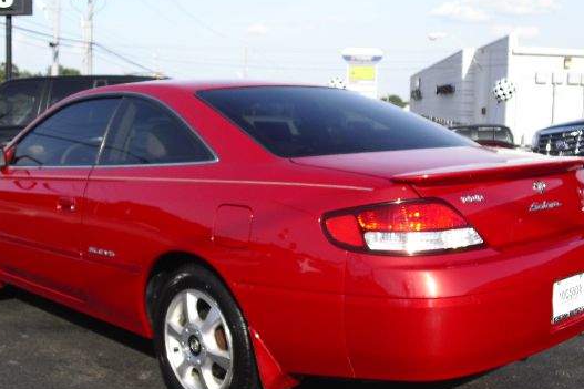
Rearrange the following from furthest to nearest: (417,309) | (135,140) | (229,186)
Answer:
(135,140), (229,186), (417,309)

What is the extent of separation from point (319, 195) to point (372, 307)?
1.53 feet

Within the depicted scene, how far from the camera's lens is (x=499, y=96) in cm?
3928

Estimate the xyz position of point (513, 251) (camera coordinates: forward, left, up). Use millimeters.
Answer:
(2785, -831, -212)

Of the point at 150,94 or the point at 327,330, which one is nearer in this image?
the point at 327,330

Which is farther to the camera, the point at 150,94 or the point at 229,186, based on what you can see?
the point at 150,94

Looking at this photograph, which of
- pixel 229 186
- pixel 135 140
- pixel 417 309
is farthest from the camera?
pixel 135 140

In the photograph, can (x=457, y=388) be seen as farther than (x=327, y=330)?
Yes

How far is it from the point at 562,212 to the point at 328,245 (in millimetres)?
1083

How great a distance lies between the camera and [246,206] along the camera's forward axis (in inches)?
116

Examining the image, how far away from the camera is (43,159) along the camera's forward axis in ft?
14.5

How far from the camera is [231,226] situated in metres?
2.96

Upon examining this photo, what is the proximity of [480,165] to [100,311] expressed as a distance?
209 cm

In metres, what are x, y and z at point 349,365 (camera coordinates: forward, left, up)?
(2.70, -0.21, -0.62)

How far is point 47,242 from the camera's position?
4.08 m

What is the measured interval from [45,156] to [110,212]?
1047 mm

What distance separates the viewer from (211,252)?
301 centimetres

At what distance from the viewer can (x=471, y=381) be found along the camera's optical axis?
11.9ft

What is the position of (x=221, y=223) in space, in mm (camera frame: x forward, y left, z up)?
(3001, 288, -117)

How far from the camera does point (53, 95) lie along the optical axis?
29.2 ft

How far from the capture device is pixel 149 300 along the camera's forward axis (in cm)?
349

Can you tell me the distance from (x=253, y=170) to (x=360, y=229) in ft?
2.02

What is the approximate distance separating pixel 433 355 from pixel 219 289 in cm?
92
